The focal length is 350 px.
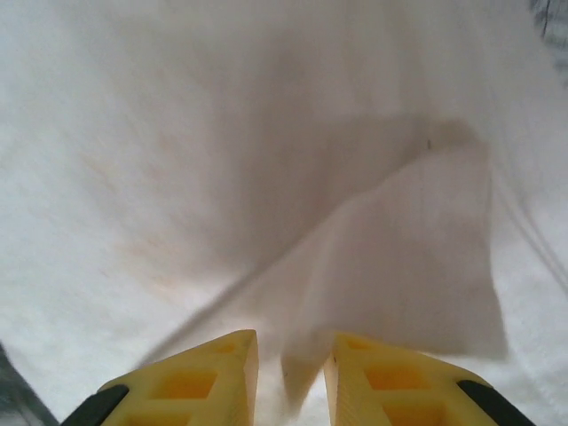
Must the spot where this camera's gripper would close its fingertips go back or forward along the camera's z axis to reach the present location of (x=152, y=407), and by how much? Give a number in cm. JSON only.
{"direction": "back", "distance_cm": 3.6}

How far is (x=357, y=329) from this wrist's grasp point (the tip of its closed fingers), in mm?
31

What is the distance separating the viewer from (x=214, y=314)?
11.8 centimetres

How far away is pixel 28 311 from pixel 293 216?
103mm

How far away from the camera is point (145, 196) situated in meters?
0.11

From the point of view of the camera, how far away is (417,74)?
9.5 cm

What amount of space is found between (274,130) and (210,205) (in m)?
0.03

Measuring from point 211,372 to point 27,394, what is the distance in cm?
11.4

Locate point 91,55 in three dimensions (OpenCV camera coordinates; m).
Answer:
(-0.058, -0.047, 0.101)

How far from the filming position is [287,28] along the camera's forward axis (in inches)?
3.74

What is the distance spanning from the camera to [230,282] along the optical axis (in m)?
0.11

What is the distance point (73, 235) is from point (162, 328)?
44 millimetres

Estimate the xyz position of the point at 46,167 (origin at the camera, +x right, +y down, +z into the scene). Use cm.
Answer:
(-7.8, -1.5, 11.1)

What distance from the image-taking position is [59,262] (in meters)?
0.12

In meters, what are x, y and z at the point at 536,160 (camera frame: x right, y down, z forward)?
(0.071, -0.015, 0.097)

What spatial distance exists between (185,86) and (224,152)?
2.2cm

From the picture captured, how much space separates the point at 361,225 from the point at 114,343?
0.320ft

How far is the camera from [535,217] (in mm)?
100

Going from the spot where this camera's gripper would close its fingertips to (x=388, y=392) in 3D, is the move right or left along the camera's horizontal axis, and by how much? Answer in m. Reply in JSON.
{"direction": "right", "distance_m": 0.017}

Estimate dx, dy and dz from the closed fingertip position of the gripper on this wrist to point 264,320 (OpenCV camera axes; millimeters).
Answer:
(-8, 1, 23)

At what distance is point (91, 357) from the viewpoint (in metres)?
0.13

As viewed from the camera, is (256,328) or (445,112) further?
(256,328)

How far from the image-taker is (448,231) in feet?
0.34

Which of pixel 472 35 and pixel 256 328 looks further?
pixel 256 328
